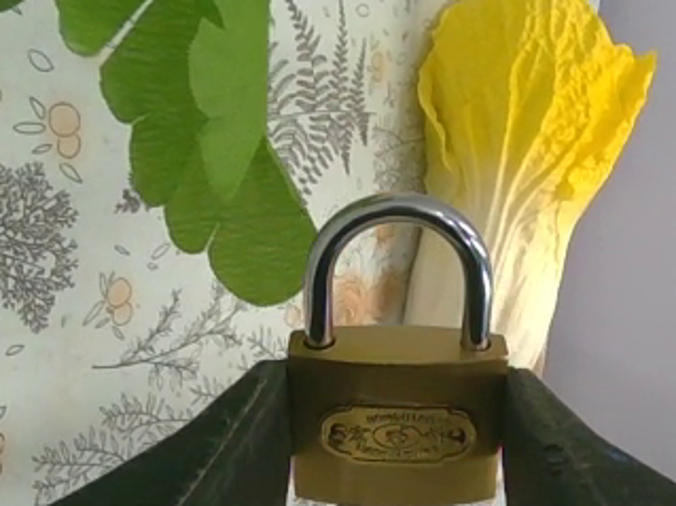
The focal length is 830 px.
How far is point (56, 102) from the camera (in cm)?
23.3
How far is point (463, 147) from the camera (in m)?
0.412
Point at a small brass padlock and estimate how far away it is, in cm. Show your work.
Pixel: (399, 403)
Opposite edges: (289, 352), (505, 352)
Span in the image = 505 − 289 = 216 px
True span ≈ 3.5 cm
Depth = focal length × true span / span in the image = 830 × 3.5 / 216 = 13.4 cm
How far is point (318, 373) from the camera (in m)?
0.134
